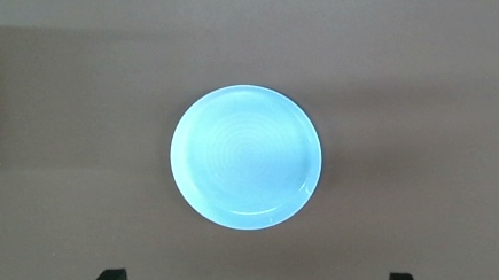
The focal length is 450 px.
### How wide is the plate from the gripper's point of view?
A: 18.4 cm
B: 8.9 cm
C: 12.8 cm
A

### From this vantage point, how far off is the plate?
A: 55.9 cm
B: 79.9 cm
A

